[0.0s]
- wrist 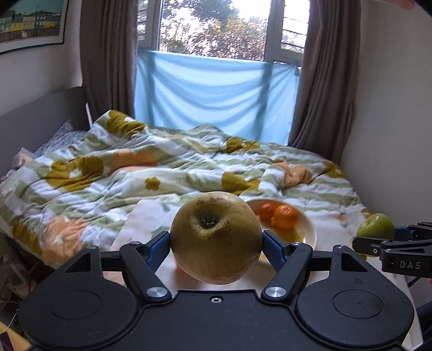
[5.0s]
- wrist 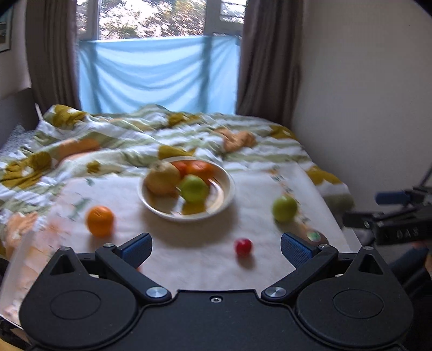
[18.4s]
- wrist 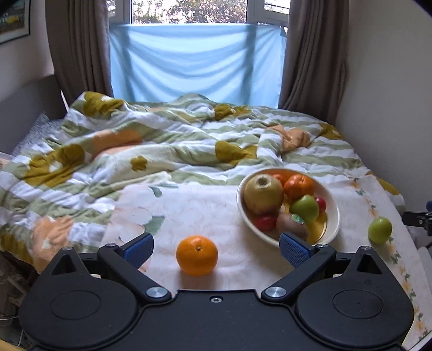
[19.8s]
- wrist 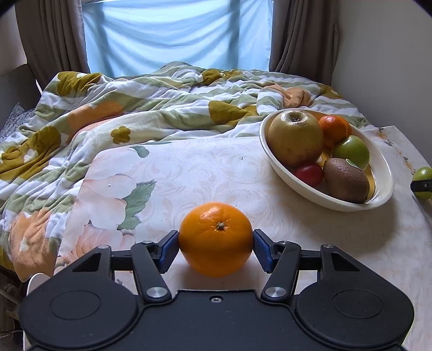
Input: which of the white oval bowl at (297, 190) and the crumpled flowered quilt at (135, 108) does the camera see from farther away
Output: crumpled flowered quilt
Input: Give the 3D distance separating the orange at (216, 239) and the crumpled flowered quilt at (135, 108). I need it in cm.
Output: 74
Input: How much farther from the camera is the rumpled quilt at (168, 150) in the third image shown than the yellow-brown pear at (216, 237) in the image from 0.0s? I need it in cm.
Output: 63
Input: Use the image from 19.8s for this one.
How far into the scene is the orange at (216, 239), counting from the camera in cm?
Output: 13
